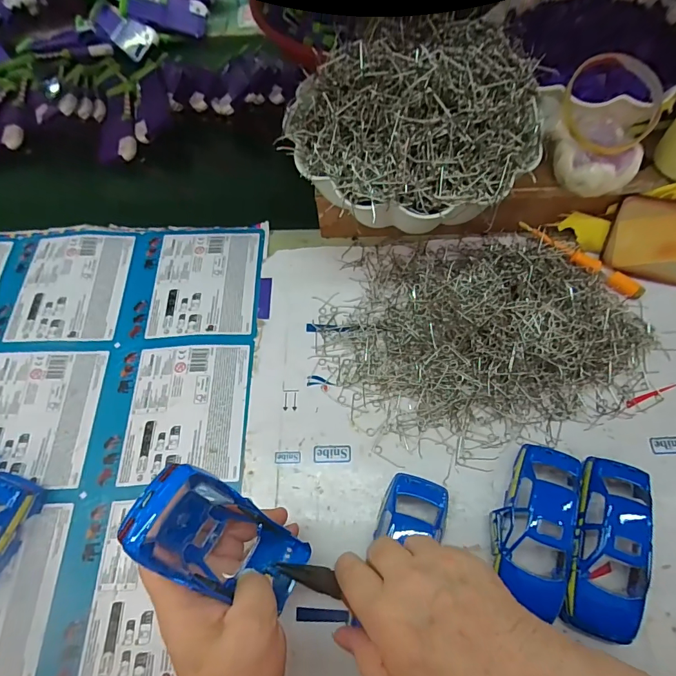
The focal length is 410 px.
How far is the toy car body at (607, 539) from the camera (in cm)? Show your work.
Edge pixels: (626, 464), (600, 640)
True span ≈ 13.5 cm
Span in the image = √((626 − 600)² + (640 − 464)²) = 178 px
Depth = focal length × true span ÷ span in the image = 410 × 13.5 ÷ 178 = 31.1 cm
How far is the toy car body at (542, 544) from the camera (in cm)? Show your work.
Edge pixels: (551, 448), (528, 610)
True span ≈ 12.8 cm
Span in the image = √((551 − 528)² + (610 − 448)²) = 164 px
Depth = focal length × true span ÷ span in the image = 410 × 12.8 ÷ 164 = 32.0 cm
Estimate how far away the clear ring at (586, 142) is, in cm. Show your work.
Edge pixels: (612, 52), (612, 156)
True span ≈ 9.6 cm
Span in the image = 156 − 52 = 104 px
Depth = focal length × true span ÷ span in the image = 410 × 9.6 ÷ 104 = 37.8 cm
